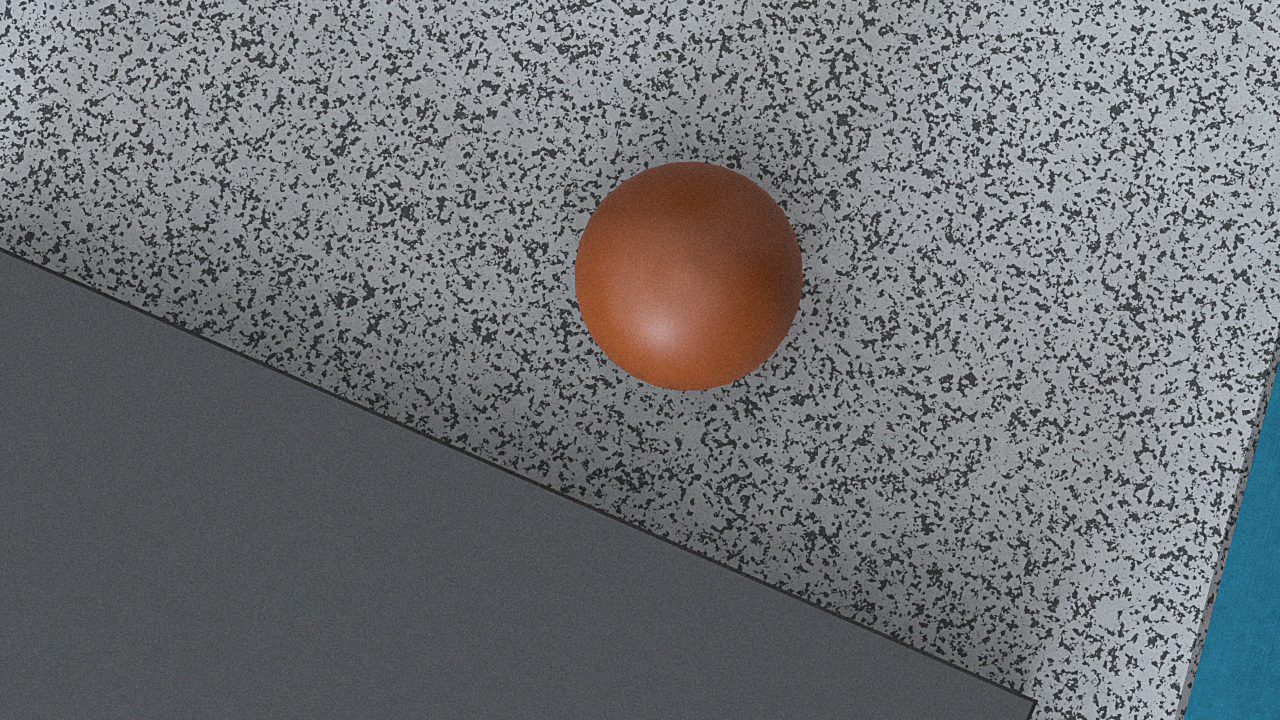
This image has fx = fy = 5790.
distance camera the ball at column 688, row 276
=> 112.9 cm, roughly.
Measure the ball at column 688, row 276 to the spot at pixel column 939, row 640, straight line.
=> It's about 9.9 cm.
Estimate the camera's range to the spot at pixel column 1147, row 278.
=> Close to 117.5 cm.
